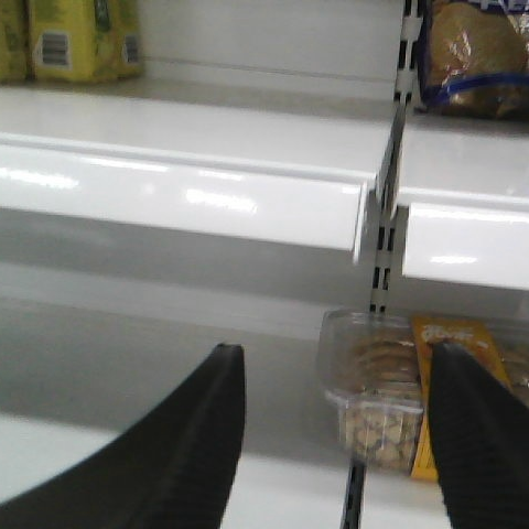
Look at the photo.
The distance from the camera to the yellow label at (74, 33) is 0.45 m.
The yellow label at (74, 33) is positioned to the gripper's left.
